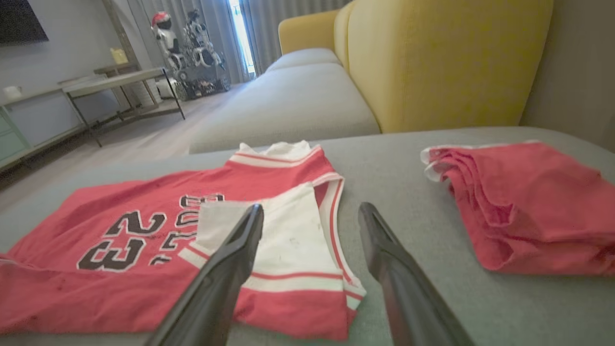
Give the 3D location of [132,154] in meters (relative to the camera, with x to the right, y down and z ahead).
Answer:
(-1.253, -0.270, 1.668)

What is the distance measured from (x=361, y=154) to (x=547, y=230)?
23.6 cm

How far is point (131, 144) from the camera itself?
1845 millimetres

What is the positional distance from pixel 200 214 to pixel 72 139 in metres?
2.989

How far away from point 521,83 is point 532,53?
0.060 m

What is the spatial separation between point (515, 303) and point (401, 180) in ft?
0.531

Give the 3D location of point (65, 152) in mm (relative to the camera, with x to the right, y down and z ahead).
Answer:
(-2062, -333, 1929)

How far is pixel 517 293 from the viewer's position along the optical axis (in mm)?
168

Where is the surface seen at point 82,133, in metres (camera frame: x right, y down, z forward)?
(-2.265, -0.583, 2.298)

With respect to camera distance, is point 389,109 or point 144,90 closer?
point 389,109

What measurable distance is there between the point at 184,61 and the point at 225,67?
53.4 centimetres

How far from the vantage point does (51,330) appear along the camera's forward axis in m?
0.190

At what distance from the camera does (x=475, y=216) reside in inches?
7.64

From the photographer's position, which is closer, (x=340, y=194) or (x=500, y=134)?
(x=340, y=194)

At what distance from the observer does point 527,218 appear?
16.5 centimetres

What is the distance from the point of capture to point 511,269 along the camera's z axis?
170mm

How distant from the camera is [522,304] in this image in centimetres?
16.2

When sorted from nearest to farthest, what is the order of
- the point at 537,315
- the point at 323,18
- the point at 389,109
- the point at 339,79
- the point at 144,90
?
the point at 537,315 → the point at 389,109 → the point at 339,79 → the point at 323,18 → the point at 144,90

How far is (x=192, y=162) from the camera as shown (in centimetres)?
44.0

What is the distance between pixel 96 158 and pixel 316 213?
214.7 centimetres

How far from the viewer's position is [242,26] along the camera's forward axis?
10.594 feet

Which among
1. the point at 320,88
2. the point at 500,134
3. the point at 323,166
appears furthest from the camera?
the point at 320,88

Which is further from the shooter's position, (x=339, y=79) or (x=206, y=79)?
(x=206, y=79)
